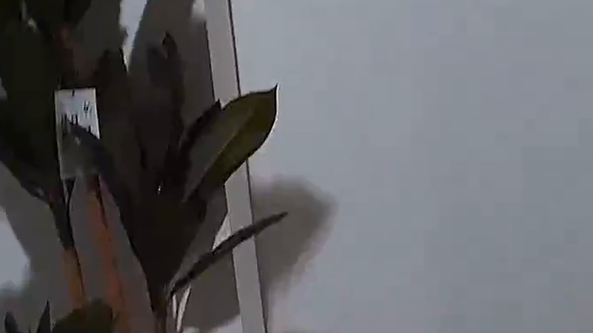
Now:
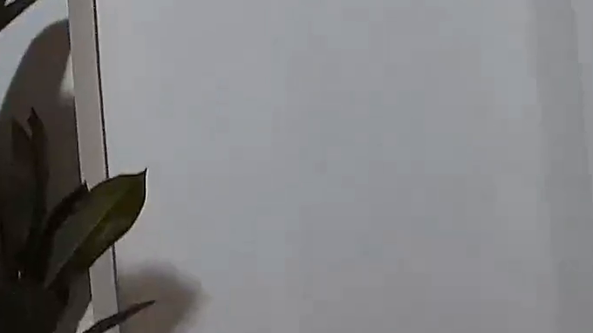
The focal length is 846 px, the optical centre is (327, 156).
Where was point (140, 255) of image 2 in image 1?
[272, 170]
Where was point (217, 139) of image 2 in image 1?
[345, 55]
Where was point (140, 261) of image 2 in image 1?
[273, 175]
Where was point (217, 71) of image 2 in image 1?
out of view
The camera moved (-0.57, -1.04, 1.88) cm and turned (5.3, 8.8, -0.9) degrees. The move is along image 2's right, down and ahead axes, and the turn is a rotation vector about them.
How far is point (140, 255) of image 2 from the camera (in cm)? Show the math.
In image 1: (272, 170)
Lens distortion: small
With the camera's turn undone = (272, 170) rotated by (-5.3, -8.8, 0.9) degrees = (137, 248)
Disparity in y = 248 - 255 = -7 px, too small to triangulate
Depth by eye ~ 150.3 cm
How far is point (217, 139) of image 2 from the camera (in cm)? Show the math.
In image 1: (345, 55)
Lens distortion: small
With the camera's turn undone = (345, 55) rotated by (-5.3, -8.8, 0.9) degrees = (216, 133)
Disparity in y = 133 - 139 = -6 px, too small to triangulate
Depth by eye ~ 151.0 cm
